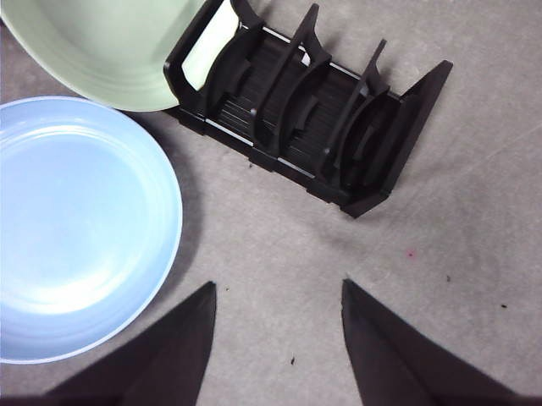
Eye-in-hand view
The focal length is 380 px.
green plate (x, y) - column 101, row 47
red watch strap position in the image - not in this picture
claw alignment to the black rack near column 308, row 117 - 2.7 cm to the right and 1.9 cm up
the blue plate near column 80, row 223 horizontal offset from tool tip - 15.8 cm to the left
